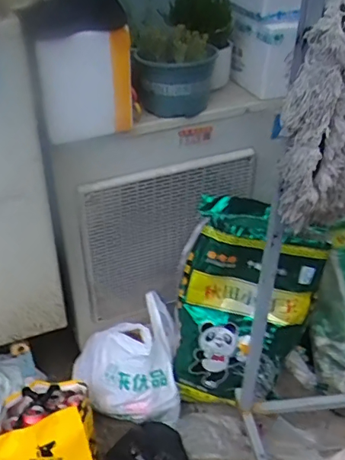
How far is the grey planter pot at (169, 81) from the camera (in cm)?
124.4
